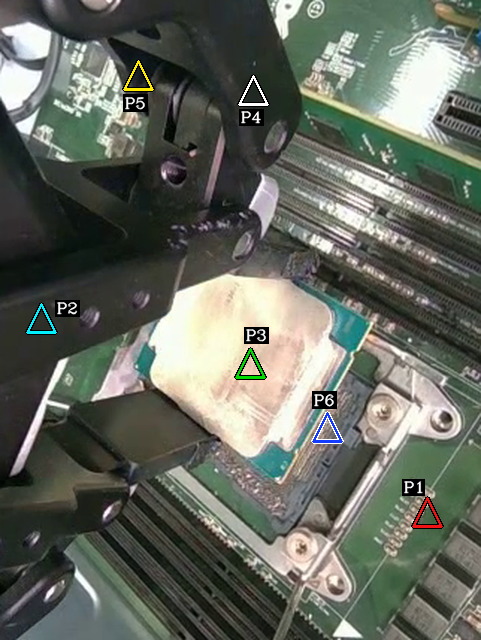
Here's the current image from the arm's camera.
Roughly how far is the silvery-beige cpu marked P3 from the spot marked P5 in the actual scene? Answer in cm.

7.0cm

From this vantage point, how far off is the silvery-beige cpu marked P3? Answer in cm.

14.2cm

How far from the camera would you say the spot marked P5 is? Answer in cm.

10.0cm

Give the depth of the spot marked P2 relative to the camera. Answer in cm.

7.0cm

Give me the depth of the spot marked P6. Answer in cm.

16.6cm

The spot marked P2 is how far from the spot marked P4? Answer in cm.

5.0cm

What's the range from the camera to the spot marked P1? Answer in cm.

15.5cm

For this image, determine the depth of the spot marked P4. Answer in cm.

9.3cm

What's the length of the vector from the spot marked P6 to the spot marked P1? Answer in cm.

3.3cm

